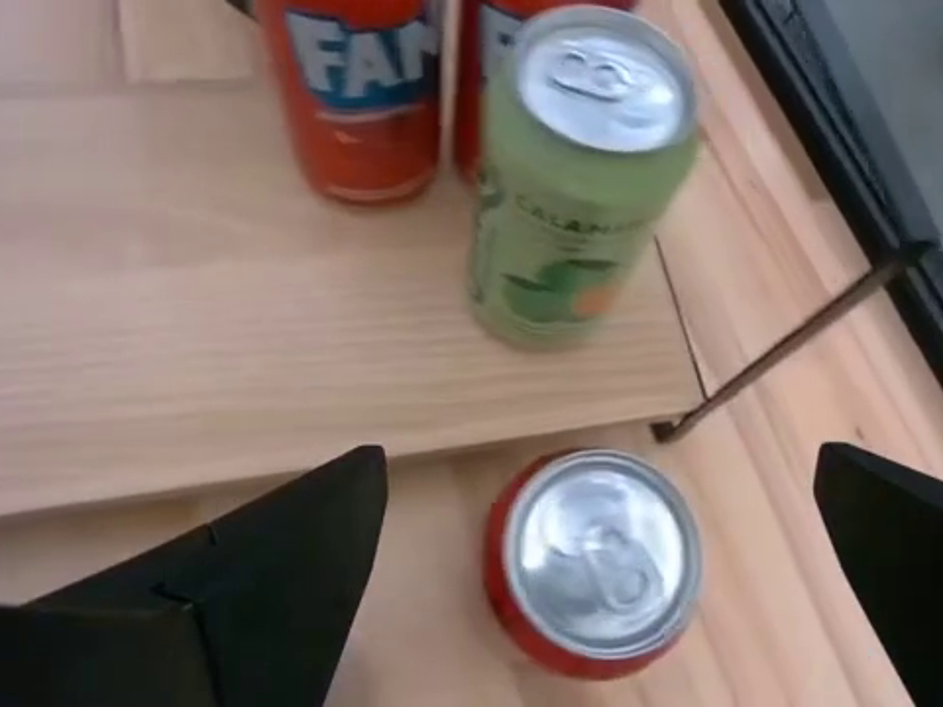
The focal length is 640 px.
Relative to where the gripper currently aims, the red Fanta can at (x=354, y=48) lies 0.074 m left and 0.077 m up.
For the fingertips to be even with the red Fanta can at (x=354, y=48), the arm must advance 0.130 m.
Only counting the approach direction, the green can at (x=590, y=136) is forward of the fingertip plane by 0.084 m.
